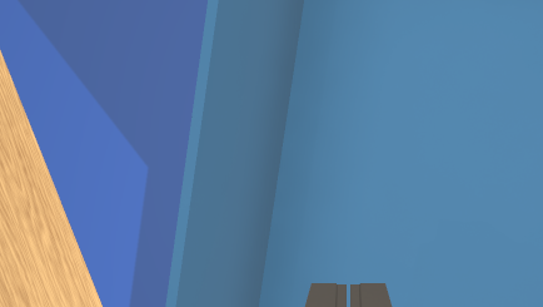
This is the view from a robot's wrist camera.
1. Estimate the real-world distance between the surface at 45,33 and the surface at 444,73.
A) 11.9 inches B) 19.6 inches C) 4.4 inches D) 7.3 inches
D
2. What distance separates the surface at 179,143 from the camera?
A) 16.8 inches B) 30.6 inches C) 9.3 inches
C
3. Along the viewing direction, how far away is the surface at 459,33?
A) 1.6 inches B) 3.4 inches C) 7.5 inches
C
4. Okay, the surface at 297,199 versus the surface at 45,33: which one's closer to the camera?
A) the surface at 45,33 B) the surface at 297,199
B
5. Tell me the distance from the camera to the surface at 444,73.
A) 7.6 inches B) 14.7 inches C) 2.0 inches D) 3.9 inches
A
